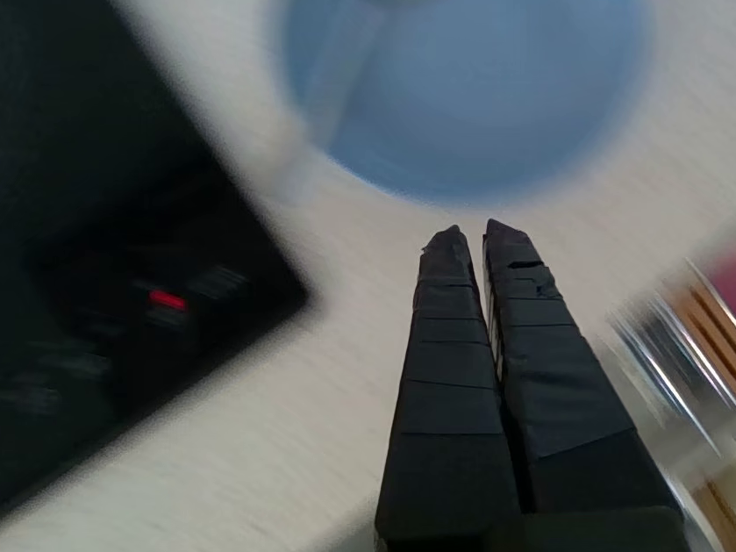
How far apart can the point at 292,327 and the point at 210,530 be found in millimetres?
120

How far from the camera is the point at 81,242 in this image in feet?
1.11

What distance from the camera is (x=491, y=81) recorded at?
324 mm

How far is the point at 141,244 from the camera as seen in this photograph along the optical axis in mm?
334

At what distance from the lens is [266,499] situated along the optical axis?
12.63 inches

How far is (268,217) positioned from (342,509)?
0.17m

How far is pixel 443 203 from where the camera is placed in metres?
0.32

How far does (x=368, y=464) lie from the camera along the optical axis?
315 mm

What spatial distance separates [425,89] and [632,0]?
13.5cm

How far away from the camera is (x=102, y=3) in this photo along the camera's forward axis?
14.12 inches

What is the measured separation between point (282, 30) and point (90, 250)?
16.4 cm

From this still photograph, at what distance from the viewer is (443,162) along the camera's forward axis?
321 mm

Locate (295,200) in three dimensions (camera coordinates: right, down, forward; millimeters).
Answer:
(-41, -43, 330)

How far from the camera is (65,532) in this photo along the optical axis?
33.4 centimetres

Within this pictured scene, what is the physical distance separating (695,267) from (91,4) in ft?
1.27

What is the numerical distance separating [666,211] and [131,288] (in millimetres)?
305

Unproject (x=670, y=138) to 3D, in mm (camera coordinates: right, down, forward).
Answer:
(177, -81, 313)

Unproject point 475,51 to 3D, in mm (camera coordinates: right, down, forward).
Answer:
(63, -133, 328)
